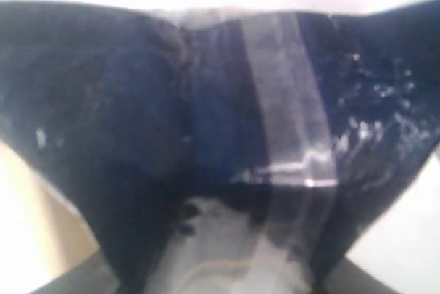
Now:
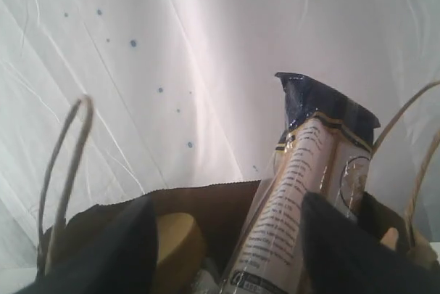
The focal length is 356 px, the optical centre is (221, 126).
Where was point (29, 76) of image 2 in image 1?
out of view
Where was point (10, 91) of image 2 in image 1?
out of view
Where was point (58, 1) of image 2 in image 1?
out of view
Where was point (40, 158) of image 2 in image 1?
out of view
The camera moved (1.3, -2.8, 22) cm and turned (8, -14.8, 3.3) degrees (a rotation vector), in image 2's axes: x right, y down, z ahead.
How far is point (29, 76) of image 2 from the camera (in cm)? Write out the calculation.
Same point in image 1: out of view, so can't triangulate
Depth ≈ 61.6 cm
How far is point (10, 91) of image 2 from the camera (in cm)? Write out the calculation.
Same point in image 1: out of view, so can't triangulate
Depth ≈ 63.9 cm
